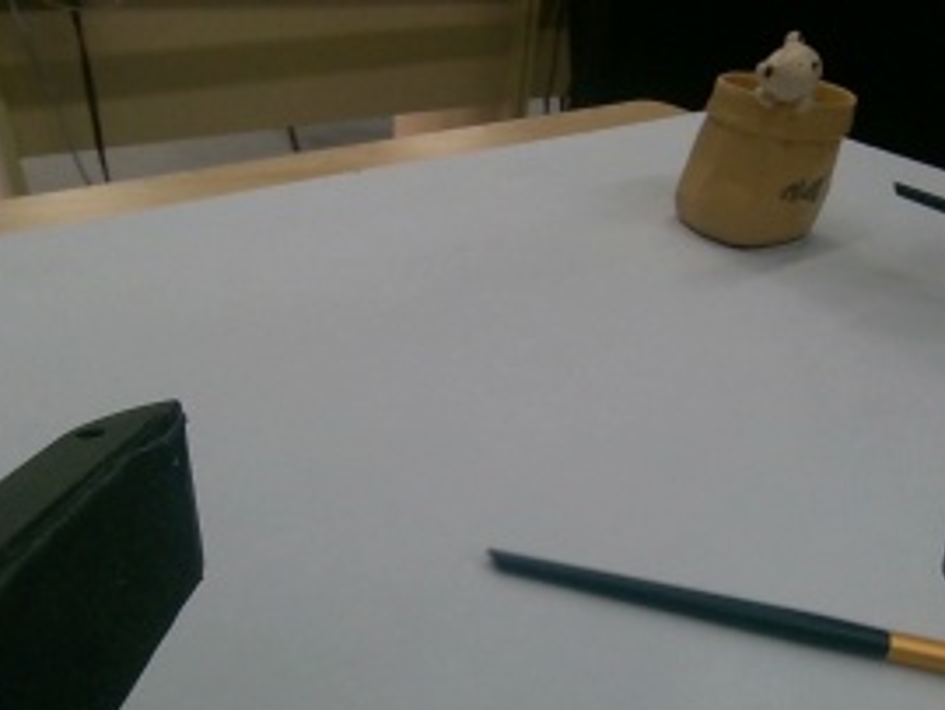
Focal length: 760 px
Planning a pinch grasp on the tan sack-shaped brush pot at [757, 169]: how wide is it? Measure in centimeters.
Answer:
Something like 7.4 cm.
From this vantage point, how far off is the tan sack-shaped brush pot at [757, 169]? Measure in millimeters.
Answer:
Its depth is about 393 mm.
